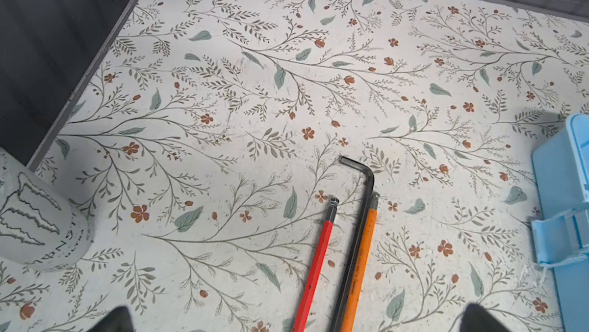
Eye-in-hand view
Should someone push the orange-sleeved hex key at x=357, y=284 leftward, as the camera sees it, to bring it within the gripper's reach?
Answer: yes
If the gripper's shell got scuffed by the plain black hex key at x=355, y=248, which side, left or right in the camera's view, would the scuff least likely be on?
Answer: left
